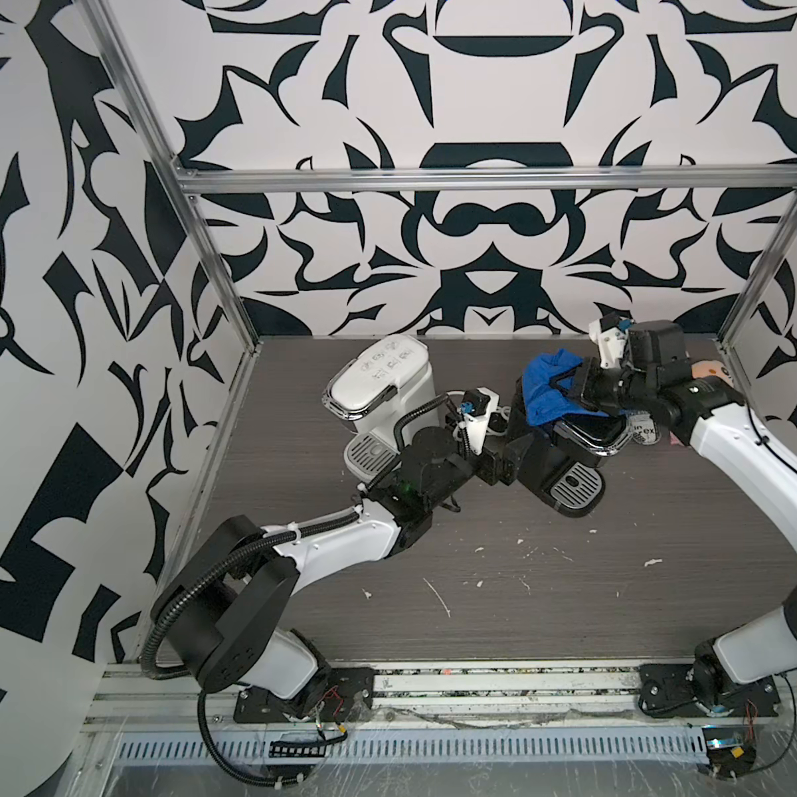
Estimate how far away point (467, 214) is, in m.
1.01
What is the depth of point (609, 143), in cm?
90.9
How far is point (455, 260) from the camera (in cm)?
110.3
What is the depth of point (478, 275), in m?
1.13
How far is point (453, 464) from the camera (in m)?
0.64
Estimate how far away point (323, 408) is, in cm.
82.1
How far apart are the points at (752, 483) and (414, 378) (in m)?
0.53
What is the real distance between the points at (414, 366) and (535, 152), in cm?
45.4
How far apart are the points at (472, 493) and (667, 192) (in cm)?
69.9
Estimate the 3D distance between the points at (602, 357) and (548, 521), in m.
0.35
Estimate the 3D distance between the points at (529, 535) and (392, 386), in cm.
36.8
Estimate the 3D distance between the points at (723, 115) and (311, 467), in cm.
98.9
